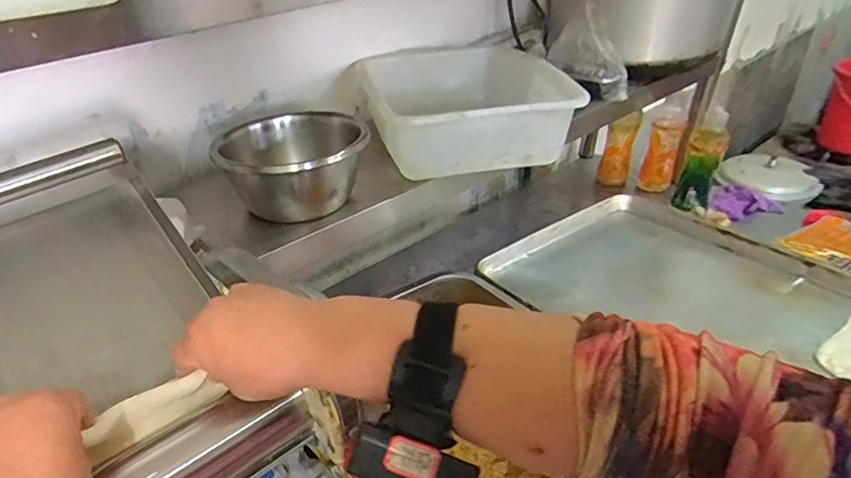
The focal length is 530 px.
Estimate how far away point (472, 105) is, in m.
0.761
